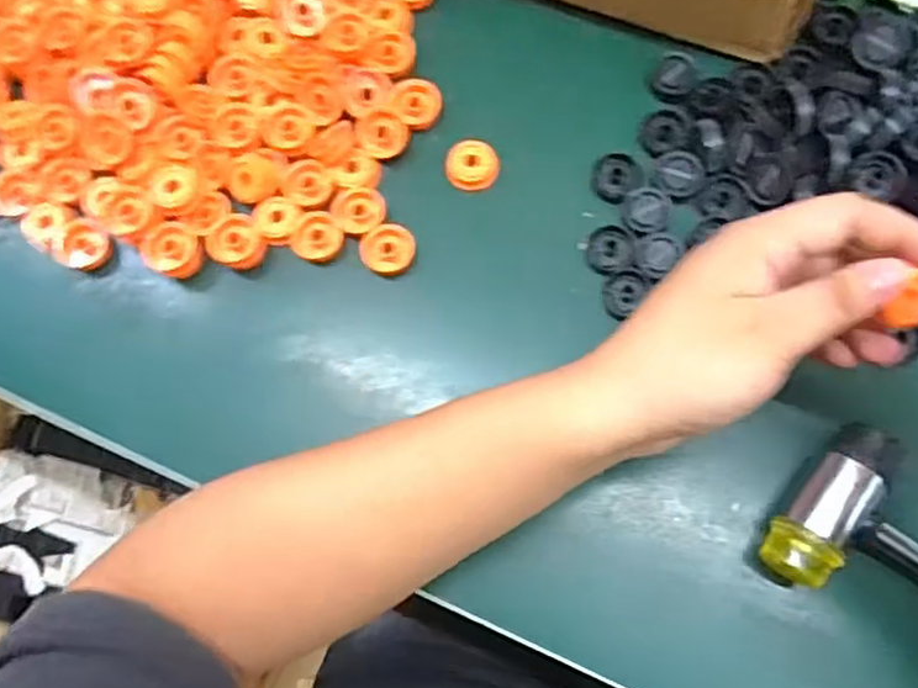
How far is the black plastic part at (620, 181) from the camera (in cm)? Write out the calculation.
Edges: (590, 178), (643, 178)
Physical size ≈ 2.8 cm
Size in the image = 643 - 590 = 53 px
Focal length ≈ 750 px
Depth = focal length · physical size / size in the image = 750 · 2.8 / 53 = 39.6 cm
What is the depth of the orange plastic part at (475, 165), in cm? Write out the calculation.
Edges: (444, 165), (500, 165)
Physical size ≈ 3.0 cm
Size in the image = 500 - 444 = 56 px
Depth = focal length · physical size / size in the image = 750 · 3.0 / 56 = 40.2 cm
